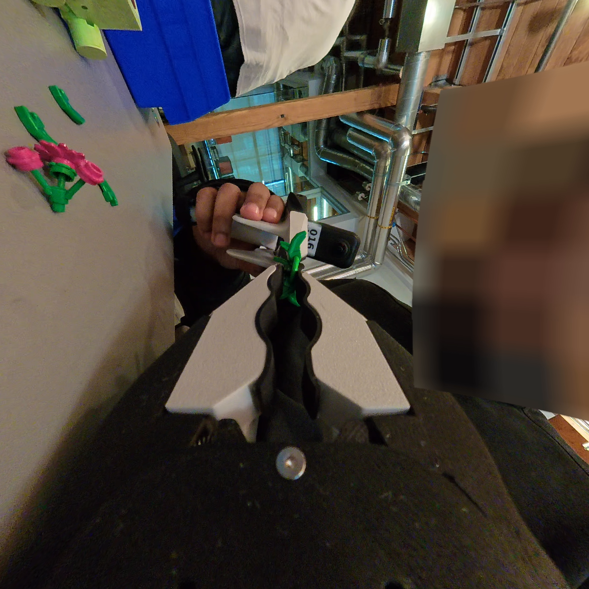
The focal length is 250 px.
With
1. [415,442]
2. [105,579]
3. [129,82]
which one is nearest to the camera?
[105,579]

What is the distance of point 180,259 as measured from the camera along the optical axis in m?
0.32

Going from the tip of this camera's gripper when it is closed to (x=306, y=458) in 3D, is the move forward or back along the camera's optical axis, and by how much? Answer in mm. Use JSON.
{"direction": "back", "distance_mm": 101}

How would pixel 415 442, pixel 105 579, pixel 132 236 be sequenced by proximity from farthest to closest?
1. pixel 132 236
2. pixel 415 442
3. pixel 105 579

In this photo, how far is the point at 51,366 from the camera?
0.219 feet

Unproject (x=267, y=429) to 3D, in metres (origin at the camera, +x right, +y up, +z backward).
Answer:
(-0.021, -0.105, -0.193)

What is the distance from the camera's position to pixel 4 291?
0.06 metres

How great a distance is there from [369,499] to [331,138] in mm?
4536

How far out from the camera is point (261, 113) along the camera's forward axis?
239.7 centimetres

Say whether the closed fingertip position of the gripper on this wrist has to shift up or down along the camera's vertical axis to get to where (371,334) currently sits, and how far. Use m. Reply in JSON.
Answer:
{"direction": "down", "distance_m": 0.029}

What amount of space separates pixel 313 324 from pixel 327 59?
4527mm

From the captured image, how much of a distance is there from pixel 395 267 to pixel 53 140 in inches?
142.85

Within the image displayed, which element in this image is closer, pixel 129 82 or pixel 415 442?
pixel 415 442

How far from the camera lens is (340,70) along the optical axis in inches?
133.88

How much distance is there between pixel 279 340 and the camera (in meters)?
0.30

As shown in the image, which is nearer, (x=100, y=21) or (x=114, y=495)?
(x=114, y=495)

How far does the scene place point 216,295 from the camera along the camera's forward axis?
356mm

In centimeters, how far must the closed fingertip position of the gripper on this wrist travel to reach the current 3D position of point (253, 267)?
11.4

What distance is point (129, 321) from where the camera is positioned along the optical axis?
0.12 metres

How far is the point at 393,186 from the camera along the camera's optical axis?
2613 mm

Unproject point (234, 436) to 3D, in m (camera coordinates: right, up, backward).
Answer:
(-0.014, -0.033, -0.057)

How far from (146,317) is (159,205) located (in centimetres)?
15.9

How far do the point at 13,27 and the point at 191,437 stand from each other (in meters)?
0.17

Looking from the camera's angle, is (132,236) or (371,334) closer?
(371,334)

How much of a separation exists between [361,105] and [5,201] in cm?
336.3

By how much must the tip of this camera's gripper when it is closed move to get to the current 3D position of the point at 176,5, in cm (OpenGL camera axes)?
(-11.0, 25.5, -7.8)

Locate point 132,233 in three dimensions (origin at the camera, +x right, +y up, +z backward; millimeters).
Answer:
(-99, 37, -150)
